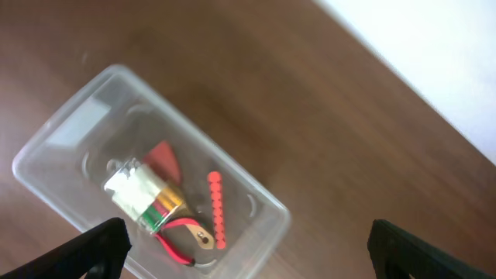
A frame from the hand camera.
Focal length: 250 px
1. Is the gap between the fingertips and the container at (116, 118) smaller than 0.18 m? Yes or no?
No.
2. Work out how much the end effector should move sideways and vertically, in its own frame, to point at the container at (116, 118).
Left: 0.216 m / down: 0.071 m.
